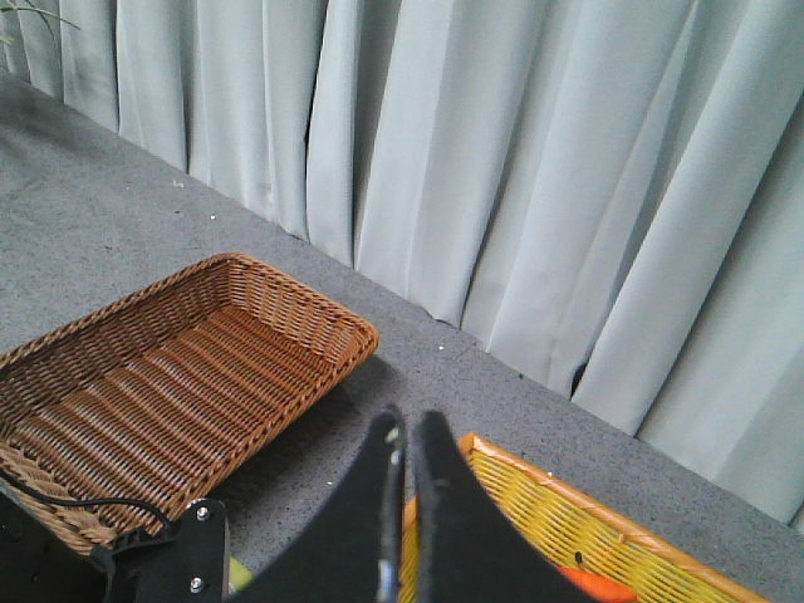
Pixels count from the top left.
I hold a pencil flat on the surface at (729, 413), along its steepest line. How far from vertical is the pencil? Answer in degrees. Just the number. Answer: 3
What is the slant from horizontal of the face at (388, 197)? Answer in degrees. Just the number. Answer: 87
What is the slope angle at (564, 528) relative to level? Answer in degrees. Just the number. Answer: 63
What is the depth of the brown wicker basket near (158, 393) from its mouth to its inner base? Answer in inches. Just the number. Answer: 2
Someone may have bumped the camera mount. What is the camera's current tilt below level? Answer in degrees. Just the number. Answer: 37
